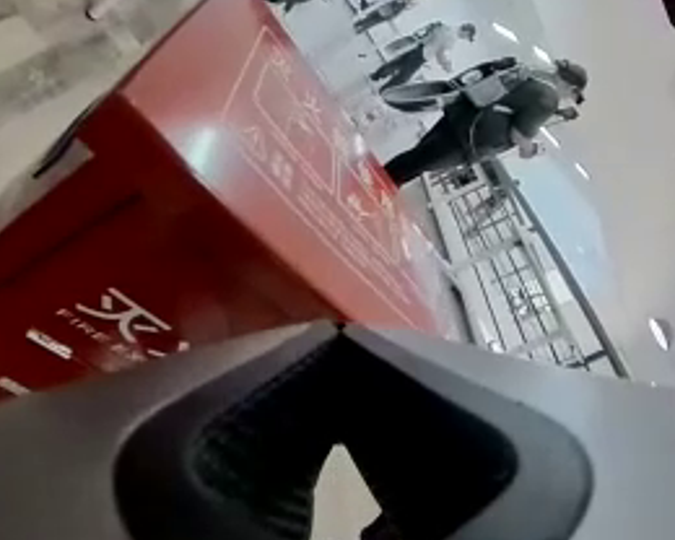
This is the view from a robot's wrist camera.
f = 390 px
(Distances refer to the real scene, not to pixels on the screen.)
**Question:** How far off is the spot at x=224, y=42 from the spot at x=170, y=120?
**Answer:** About 78 mm.

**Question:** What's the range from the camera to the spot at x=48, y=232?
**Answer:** Roughly 171 mm from the viewpoint.

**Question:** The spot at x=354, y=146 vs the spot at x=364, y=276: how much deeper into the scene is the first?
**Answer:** That's about 62 mm.

